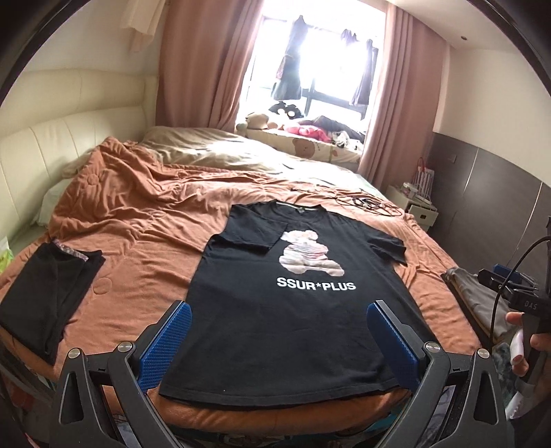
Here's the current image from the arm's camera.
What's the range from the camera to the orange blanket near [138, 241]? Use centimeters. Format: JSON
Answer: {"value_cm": 50.7}
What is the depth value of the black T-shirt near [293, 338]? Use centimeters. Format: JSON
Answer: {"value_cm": 35.7}
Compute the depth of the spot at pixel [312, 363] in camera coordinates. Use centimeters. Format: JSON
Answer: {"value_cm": 31.6}
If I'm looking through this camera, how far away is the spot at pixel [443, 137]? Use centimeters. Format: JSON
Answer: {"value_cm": 141.9}
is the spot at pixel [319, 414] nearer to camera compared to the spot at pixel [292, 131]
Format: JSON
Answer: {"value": true}
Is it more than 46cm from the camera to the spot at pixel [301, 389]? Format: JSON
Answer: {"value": false}
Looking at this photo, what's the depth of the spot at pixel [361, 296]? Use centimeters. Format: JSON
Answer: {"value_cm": 47.8}
